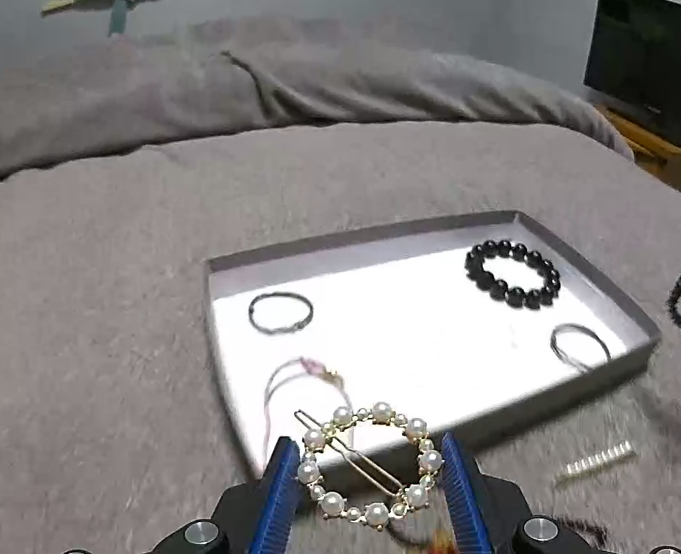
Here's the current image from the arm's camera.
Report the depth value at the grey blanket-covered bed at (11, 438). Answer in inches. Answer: ~8.7 inches
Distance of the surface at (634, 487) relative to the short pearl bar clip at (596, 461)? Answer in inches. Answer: ~1.2 inches
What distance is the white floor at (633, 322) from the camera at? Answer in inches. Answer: ~11.4 inches
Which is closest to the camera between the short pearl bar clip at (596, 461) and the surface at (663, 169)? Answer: the short pearl bar clip at (596, 461)
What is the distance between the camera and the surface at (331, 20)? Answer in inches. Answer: ~49.6 inches
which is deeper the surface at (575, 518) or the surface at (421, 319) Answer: the surface at (421, 319)
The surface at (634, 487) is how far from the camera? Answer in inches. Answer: ~7.7 inches
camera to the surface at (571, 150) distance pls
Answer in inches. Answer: ~27.4 inches
